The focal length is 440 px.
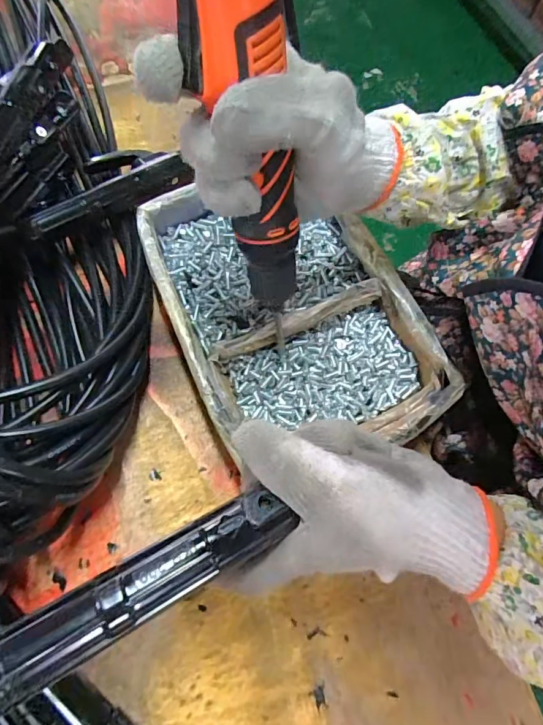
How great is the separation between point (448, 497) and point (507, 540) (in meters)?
0.04

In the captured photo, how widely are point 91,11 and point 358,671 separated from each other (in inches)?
28.03

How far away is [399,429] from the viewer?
303 mm

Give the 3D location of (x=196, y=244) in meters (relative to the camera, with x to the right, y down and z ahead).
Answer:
(-0.064, -0.107, 0.375)

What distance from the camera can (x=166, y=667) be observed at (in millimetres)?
315

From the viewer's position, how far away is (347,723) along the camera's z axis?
30.4 centimetres

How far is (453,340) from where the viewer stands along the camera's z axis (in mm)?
356

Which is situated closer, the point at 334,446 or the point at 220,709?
the point at 334,446

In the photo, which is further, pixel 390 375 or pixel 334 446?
pixel 390 375

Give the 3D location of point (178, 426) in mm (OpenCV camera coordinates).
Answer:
(-74, 47, 361)

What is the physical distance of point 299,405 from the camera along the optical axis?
0.34m

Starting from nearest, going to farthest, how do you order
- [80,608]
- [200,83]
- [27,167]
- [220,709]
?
1. [200,83]
2. [80,608]
3. [220,709]
4. [27,167]

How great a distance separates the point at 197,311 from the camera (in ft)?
1.19

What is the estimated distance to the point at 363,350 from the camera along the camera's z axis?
1.158ft

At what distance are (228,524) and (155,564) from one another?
39 millimetres

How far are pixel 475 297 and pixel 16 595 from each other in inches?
14.40

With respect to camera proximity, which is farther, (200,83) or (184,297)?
(184,297)

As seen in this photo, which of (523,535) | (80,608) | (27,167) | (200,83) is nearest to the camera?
(200,83)

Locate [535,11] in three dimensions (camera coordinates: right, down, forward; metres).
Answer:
(0.907, -1.211, 1.347)

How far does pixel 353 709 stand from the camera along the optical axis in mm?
306

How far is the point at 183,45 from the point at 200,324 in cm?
21.4

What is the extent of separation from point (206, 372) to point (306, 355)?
0.09 metres

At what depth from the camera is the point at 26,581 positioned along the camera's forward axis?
12.88 inches
